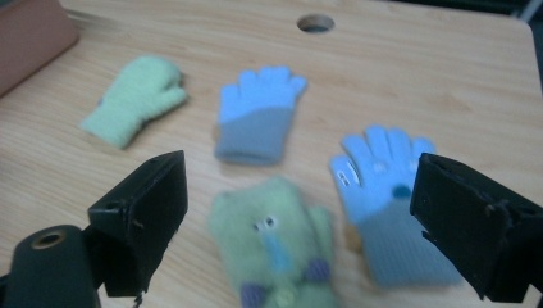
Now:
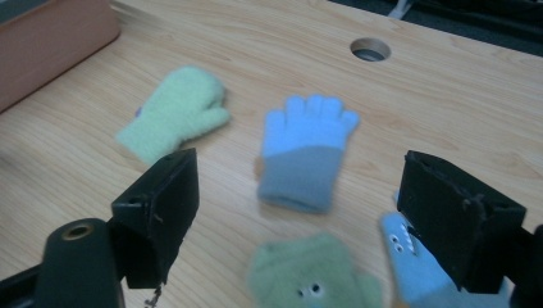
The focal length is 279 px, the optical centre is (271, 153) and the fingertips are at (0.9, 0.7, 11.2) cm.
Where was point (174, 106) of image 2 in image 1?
[133, 91]
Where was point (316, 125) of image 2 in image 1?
[267, 91]
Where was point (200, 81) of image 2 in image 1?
[156, 67]
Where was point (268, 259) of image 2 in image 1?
[224, 204]
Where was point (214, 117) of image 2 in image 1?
[172, 96]
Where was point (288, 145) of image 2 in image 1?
[242, 111]
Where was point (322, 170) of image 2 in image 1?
[274, 128]
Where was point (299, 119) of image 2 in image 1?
[251, 89]
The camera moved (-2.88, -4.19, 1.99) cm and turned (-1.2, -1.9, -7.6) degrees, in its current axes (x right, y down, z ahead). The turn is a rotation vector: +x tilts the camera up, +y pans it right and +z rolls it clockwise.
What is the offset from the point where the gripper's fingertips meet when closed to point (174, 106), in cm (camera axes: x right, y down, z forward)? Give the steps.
Match in image 1: (133, 91)
Lens distortion: small
Corrected for the turn = (133, 91) rotated by (1.2, 1.9, 7.6) degrees = (153, 69)
Disparity in y = 69 - 106 = -37 px
Pixels from centre = 69 - 153 = -84 px
Depth = (focal length · move down - pixels from centre · move ahead) / disparity = (279 · (-4.19) - (-84) · 1.99) / (-37) = (-1169.01 - (-167.16)) / (-37) = -1001.85 / (-37) = 27.1 cm
Right of the camera = (x - centre x) · depth / focal length = (174 - 271) · 27.1 / 279 = -9.4 cm
Down from the camera = (y - centre y) · depth / focal length = (106 - 153) · 27.1 / 279 = -4.6 cm
From the fingertips = (right, down, depth) - fingertips = (-9.4, -4.6, 27.1) - (0.9, 0.7, 11.2) = (-10.3, -5.3, 15.9) cm
Between the fingers? no
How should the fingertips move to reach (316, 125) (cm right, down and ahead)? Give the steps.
Match in image 1: (267, 91)
Lens distortion: small
Corrected for the turn = (267, 91) rotated by (1.2, 1.9, 7.6) degrees = (285, 85)
Disparity in y = 85 - 125 = -40 px
Pixels from centre = 85 - 153 = -68 px
Depth = (focal length · move down - pixels from centre · move ahead) / disparity = (279 · (-4.19) - (-68) · 1.99) / (-40) = (-1169.01 - (-135.32)) / (-40) = -1033.69 / (-40) = 25.8 cm
Right of the camera = (x - centre x) · depth / focal length = (316 - 271) · 25.8 / 279 = 4.2 cm
Down from the camera = (y - centre y) · depth / focal length = (125 - 153) · 25.8 / 279 = -2.6 cm
From the fingertips = (right, down, depth) - fingertips = (4.2, -2.6, 25.8) - (0.9, 0.7, 11.2) = (3.3, -3.3, 14.6) cm
Between the fingers? no
